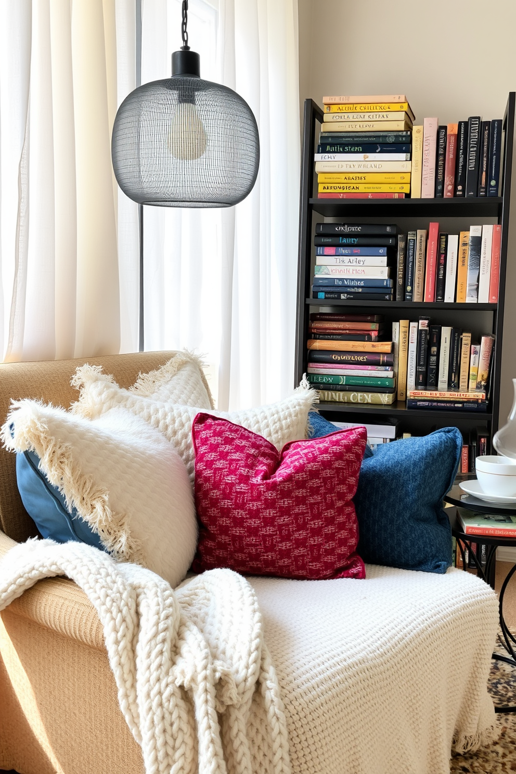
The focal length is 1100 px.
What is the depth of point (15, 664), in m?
1.97
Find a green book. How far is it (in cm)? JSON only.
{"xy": [350, 380], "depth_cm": 322.2}
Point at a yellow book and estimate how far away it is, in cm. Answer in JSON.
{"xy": [363, 177], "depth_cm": 314.5}
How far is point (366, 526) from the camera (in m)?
2.28
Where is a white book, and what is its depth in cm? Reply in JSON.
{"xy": [361, 156], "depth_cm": 313.3}
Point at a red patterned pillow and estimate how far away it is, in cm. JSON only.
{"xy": [277, 501], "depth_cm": 214.3}
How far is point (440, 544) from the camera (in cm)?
227.3
